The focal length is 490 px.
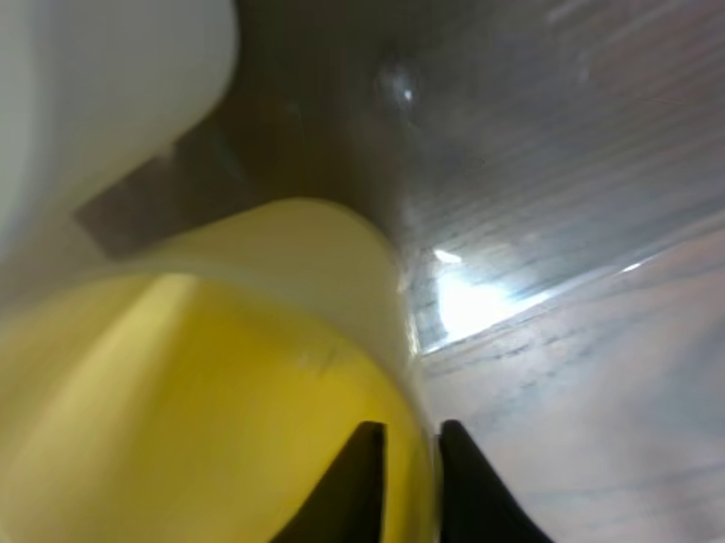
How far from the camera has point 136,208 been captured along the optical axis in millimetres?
152

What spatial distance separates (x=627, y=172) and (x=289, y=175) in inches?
3.76

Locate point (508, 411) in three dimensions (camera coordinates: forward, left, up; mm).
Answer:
(169, -51, -49)

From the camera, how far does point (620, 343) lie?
0.504ft

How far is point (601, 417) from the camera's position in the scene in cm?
16.6

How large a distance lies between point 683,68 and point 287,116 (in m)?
0.10

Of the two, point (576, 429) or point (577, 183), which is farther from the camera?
point (576, 429)

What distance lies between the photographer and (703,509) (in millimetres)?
179

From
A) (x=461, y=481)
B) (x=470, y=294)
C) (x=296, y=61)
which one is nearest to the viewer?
(x=461, y=481)

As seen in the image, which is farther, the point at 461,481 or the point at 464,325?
the point at 464,325

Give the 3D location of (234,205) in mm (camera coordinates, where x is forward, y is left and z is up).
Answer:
(149, 37, 19)

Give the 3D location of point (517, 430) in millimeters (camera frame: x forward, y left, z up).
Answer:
(172, -56, -57)

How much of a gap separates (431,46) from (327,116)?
33 millimetres

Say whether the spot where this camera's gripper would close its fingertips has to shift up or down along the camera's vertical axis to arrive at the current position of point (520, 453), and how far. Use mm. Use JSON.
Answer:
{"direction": "down", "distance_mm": 33}

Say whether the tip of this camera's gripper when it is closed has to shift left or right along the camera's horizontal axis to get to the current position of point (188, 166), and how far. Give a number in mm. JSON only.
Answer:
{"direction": "left", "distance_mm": 56}

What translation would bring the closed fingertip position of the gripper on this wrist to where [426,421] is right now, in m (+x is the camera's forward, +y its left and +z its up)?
(0.079, -0.017, -0.020)

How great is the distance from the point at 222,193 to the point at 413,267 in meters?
0.06

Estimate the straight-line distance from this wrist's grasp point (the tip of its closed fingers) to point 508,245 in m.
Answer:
0.07

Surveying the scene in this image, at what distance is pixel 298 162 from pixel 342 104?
20mm

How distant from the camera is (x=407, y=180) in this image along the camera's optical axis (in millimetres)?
139

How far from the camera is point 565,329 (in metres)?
0.15

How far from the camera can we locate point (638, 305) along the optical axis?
148 millimetres

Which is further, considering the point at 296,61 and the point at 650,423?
the point at 650,423

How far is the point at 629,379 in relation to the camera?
0.521 feet

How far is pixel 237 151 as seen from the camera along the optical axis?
14.1 centimetres

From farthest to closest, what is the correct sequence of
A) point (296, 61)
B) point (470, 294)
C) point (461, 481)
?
point (470, 294), point (296, 61), point (461, 481)

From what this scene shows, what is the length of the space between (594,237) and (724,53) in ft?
0.18
